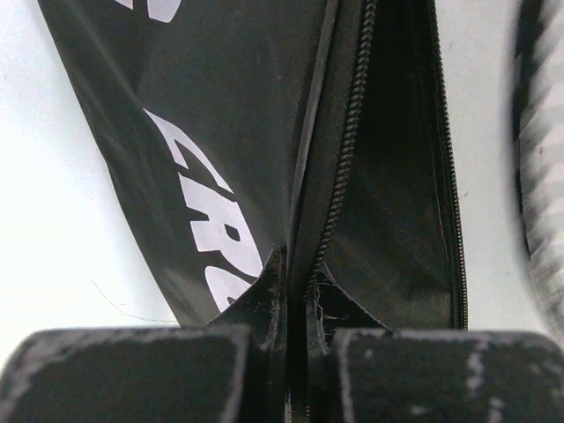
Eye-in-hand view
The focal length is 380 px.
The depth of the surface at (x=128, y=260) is 10.4 inches.
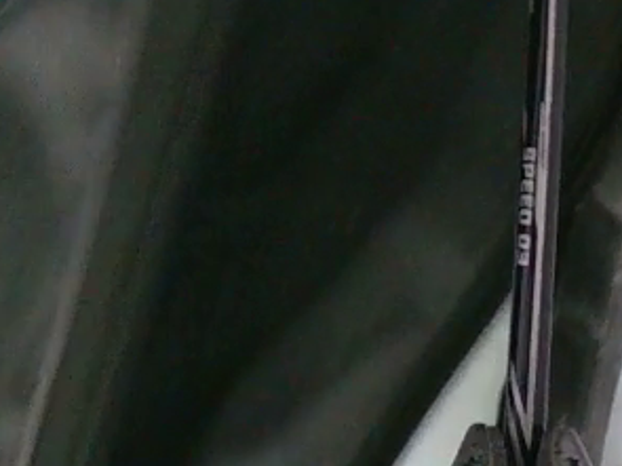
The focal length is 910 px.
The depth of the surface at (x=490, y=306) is 8.4 inches.
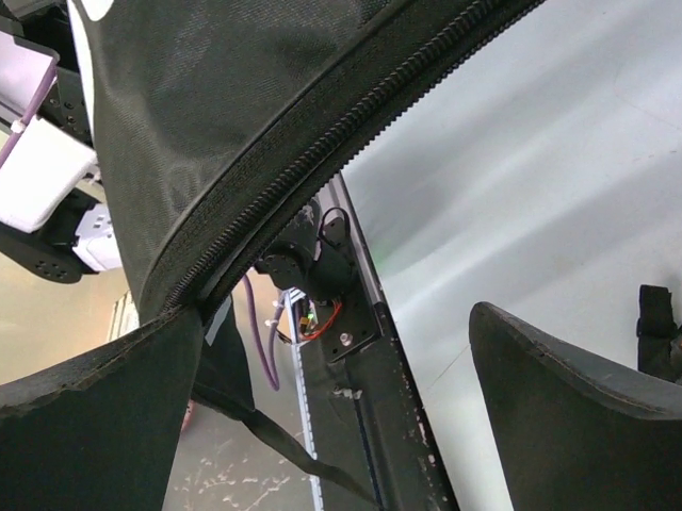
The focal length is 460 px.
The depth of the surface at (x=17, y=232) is 17.5 inches.
